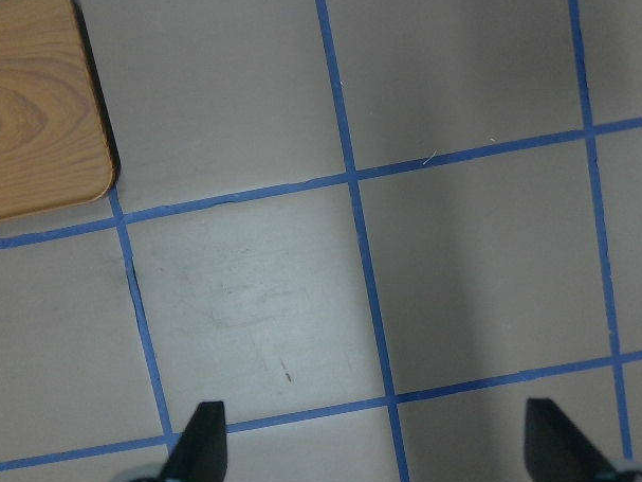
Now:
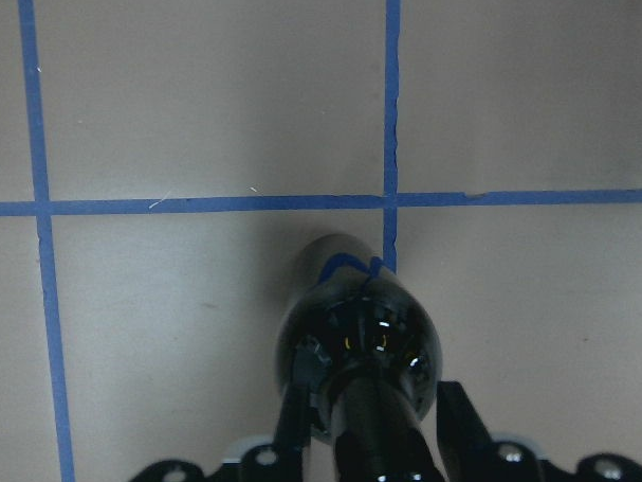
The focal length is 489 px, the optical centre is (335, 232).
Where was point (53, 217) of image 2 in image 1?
[359, 182]
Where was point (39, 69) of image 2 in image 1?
[341, 82]
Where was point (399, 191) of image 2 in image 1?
[594, 124]
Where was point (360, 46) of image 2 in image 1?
[554, 27]
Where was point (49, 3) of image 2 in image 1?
[344, 38]
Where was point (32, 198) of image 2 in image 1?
[344, 170]
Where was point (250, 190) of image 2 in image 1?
[490, 140]
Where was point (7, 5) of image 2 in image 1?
[317, 44]
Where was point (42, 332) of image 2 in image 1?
[358, 263]
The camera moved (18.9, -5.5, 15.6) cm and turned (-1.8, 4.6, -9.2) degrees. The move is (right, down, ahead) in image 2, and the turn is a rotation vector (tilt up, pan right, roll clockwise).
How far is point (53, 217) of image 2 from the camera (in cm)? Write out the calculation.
Same point in image 1: (359, 182)
Lens distortion: small
Corrected for the turn = (359, 182) rotated by (1.8, -4.6, 9.2) degrees = (329, 168)
Parallax in x = 329 − 53 = 276 px
Pixels from centre = 329 − 335 = -6 px
Depth = (focal length × move right − pixels from centre × move ahead) ÷ parallax = (489 × 18.9 − (-6) × 15.6) ÷ 276 = (9242.1 − (-93.6)) ÷ 276 = 9335.7 ÷ 276 = 33.8 cm
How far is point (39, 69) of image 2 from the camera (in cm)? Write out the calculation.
Same point in image 1: (341, 82)
Lens distortion: small
Corrected for the turn = (341, 82) rotated by (1.8, -4.6, 9.2) degrees = (327, 65)
Parallax in x = 327 − 39 = 288 px
Pixels from centre = 327 − 335 = -8 px
Depth = (focal length × move right − pixels from centre × move ahead) ÷ parallax = (489 × 18.9 − (-8) × 15.6) ÷ 288 = (9242.1 − (-124.8)) ÷ 288 = 9366.9 ÷ 288 = 32.5 cm
